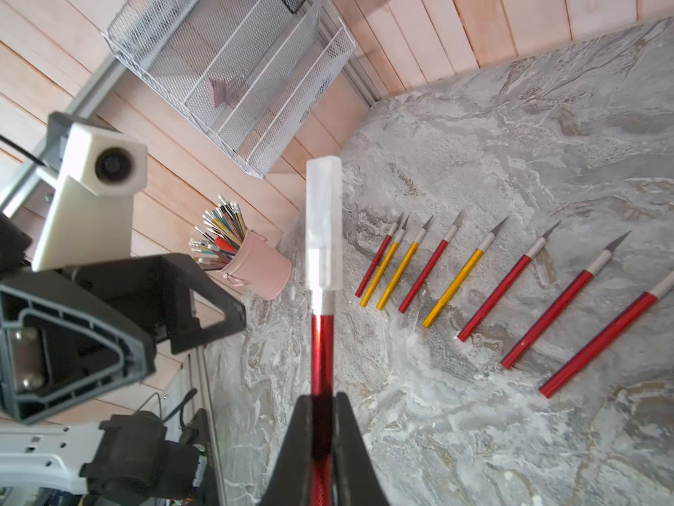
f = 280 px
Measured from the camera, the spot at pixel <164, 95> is 20.0 inches away.
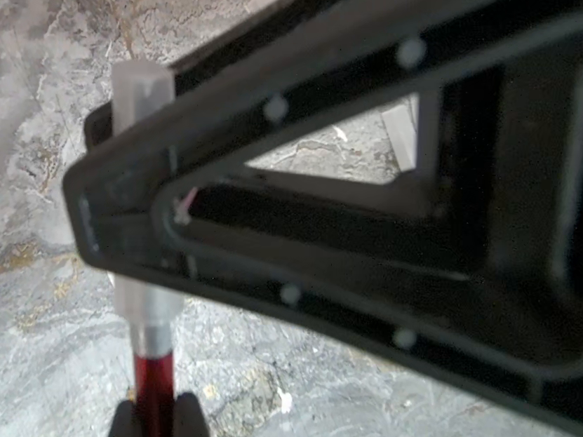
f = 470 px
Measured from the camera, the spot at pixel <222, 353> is 8.0 inches away.
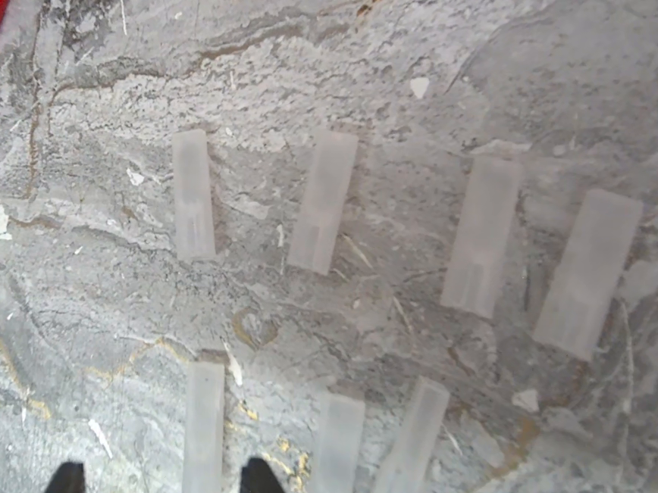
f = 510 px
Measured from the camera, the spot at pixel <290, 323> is 6.7 inches away.
